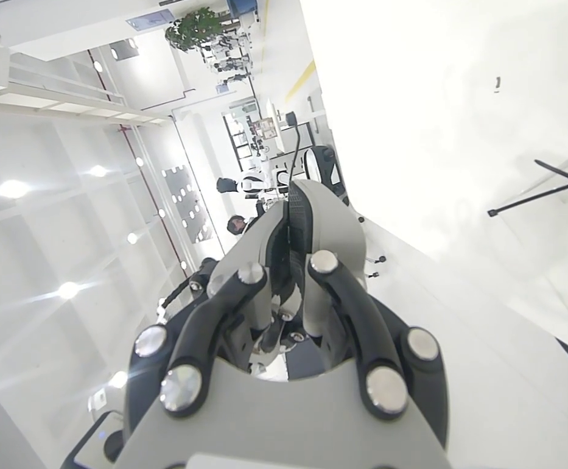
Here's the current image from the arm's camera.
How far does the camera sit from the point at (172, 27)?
approx. 456.2 centimeters

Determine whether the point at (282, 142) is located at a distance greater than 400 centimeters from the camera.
no

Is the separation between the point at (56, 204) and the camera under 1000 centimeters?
yes

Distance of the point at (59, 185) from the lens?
approx. 470.2 centimeters

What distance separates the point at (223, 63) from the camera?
approx. 560.3 centimeters

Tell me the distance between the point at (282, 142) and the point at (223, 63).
approx. 430.7 centimeters

